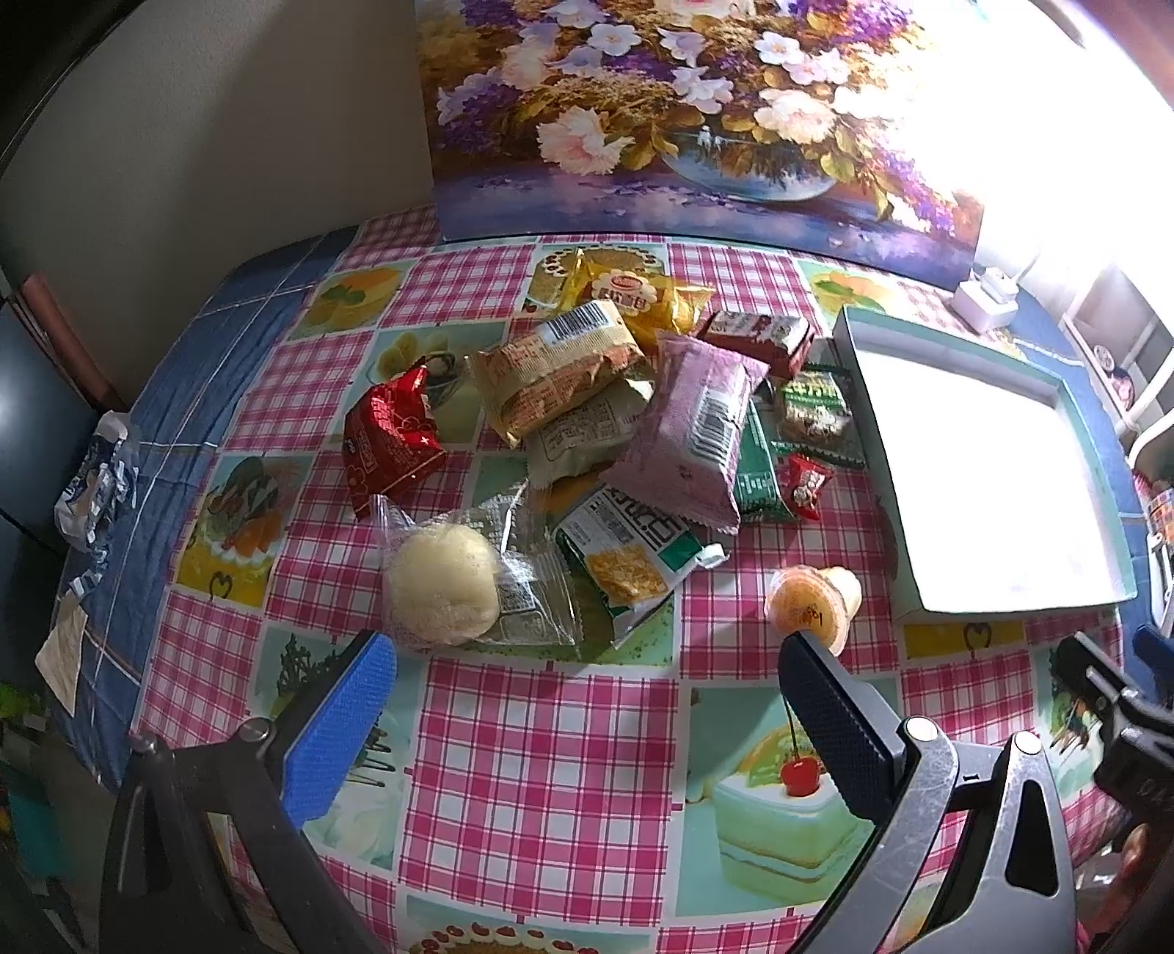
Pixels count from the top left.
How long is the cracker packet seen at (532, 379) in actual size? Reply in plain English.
About 9.0 centimeters.
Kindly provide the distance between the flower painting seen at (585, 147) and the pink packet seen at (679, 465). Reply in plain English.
Around 33.8 centimeters, point to point.
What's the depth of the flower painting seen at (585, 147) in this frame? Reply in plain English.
31.8 centimeters or so.
